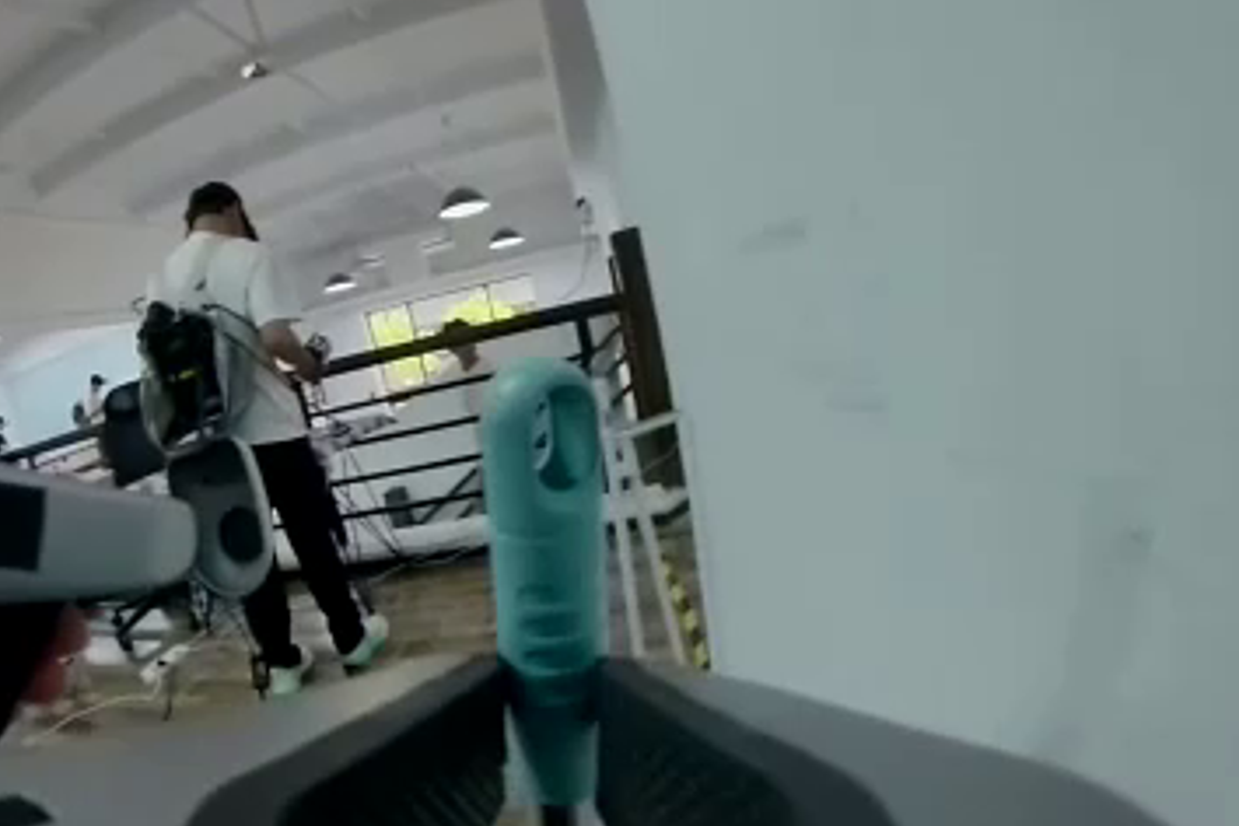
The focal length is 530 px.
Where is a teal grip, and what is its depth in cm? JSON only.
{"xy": [540, 418], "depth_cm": 9.9}
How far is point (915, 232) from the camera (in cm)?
17.1
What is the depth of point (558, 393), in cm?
10.0
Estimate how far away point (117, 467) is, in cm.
230.0
